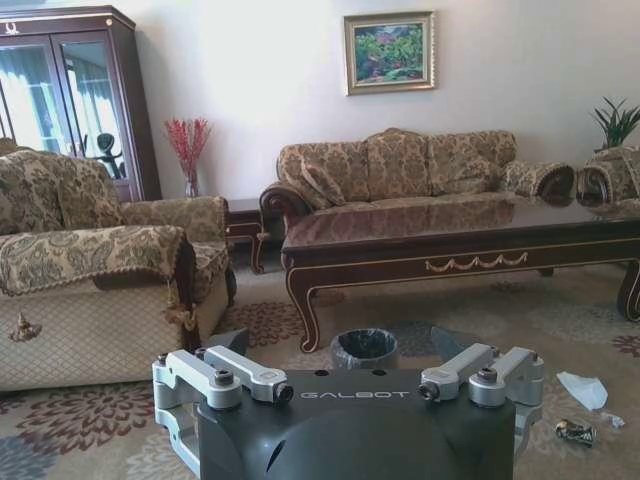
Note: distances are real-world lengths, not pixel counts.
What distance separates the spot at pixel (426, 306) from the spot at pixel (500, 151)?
1.85m

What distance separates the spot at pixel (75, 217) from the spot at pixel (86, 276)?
0.58m

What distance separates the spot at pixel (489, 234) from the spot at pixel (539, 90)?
2.63m

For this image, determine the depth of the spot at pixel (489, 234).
1.67m

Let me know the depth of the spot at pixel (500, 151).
3.33m

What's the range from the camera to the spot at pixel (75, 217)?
1.74m

